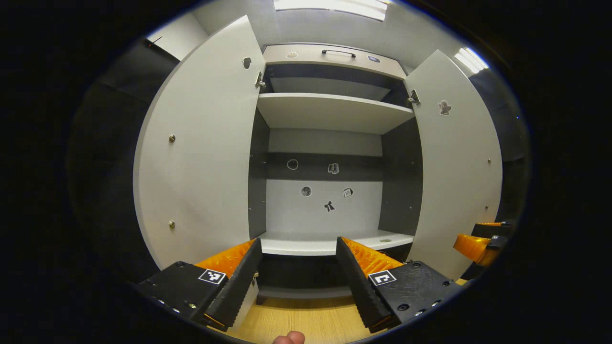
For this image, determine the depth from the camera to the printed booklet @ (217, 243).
no printed booklet visible

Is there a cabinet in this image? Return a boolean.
true

